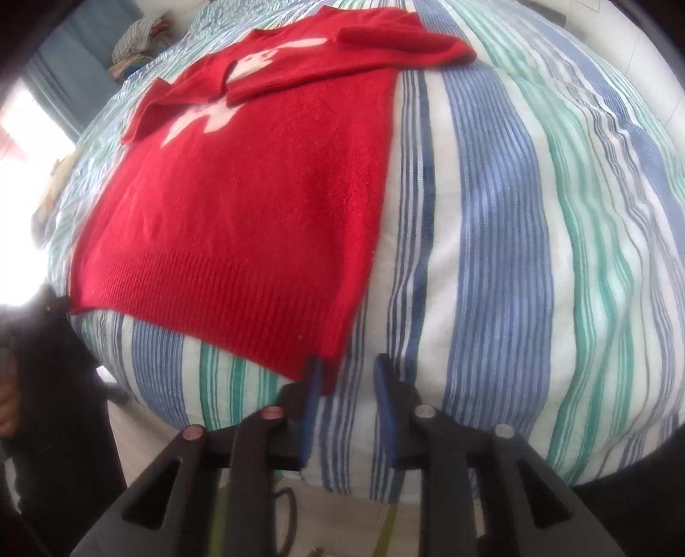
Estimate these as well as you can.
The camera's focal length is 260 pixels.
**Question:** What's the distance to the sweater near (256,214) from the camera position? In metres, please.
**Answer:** 0.132

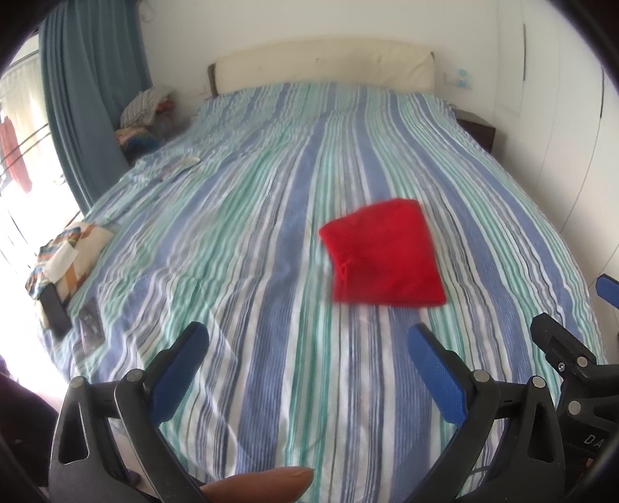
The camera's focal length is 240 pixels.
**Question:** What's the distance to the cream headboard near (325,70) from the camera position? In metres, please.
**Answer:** 1.246

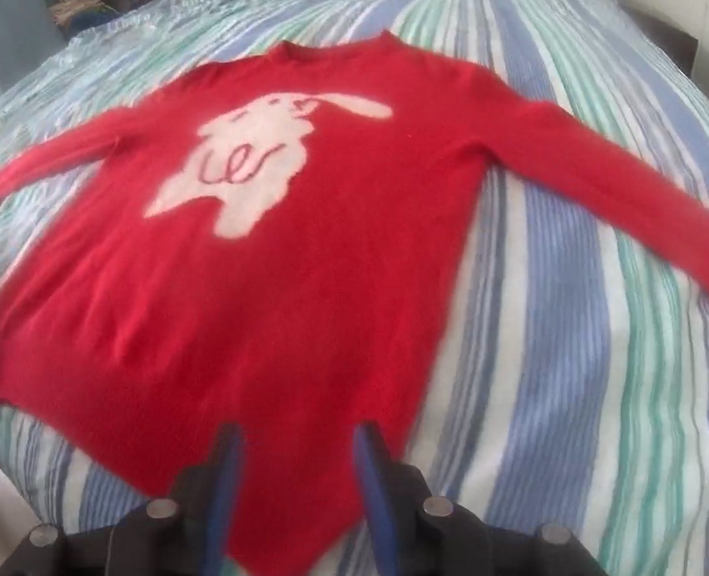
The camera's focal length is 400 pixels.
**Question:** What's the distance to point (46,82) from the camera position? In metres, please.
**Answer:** 0.720

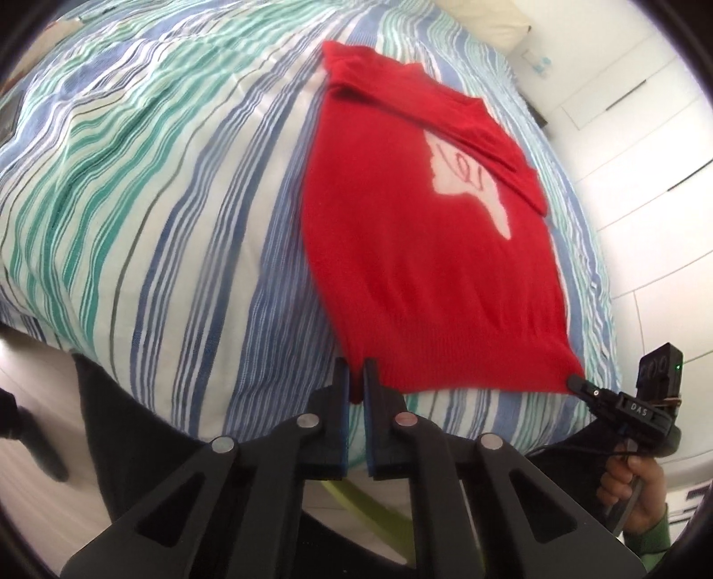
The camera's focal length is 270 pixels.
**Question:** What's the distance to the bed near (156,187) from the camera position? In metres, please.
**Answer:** 0.122

